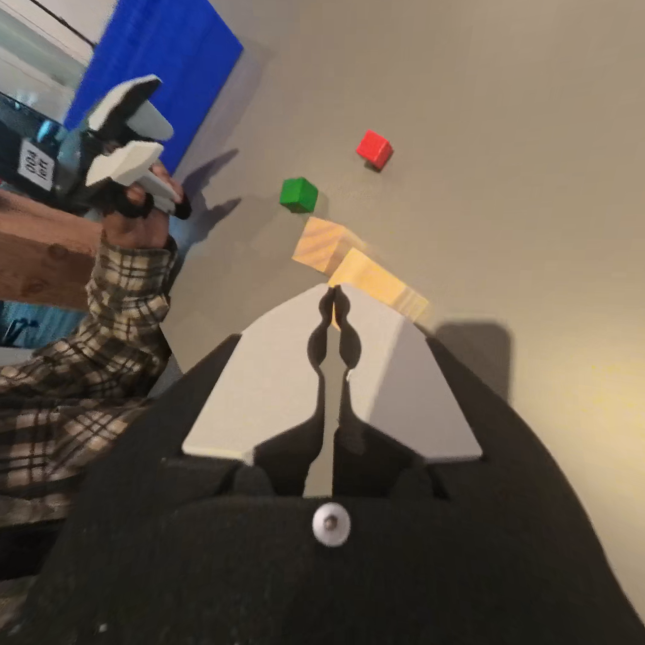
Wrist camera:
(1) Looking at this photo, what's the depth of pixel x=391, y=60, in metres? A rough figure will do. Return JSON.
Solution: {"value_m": 0.28}
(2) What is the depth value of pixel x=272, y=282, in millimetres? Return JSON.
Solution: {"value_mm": 327}
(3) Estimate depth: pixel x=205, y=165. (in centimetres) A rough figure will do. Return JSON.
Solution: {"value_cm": 44}
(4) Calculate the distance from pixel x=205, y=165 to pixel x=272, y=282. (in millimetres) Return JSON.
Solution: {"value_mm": 243}
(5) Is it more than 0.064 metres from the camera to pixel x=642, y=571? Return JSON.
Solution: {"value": true}
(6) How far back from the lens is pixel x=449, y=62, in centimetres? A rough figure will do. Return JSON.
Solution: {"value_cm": 25}
